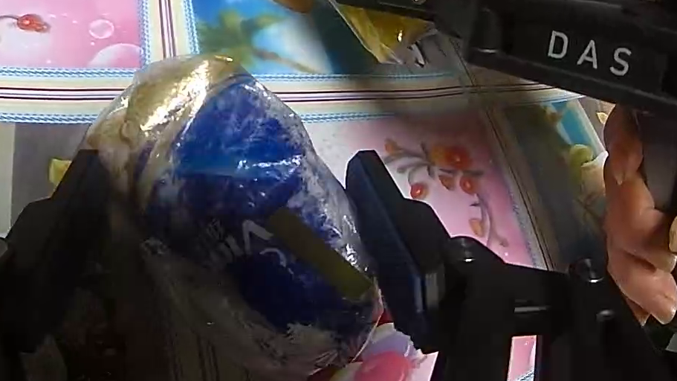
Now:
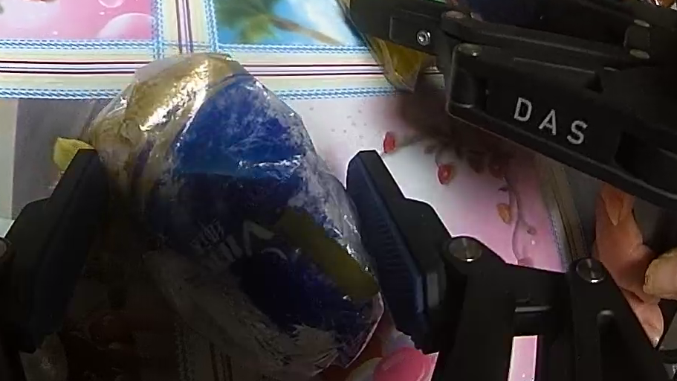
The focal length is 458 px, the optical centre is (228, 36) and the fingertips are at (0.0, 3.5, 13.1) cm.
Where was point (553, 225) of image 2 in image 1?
[526, 237]
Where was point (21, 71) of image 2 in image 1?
[17, 97]
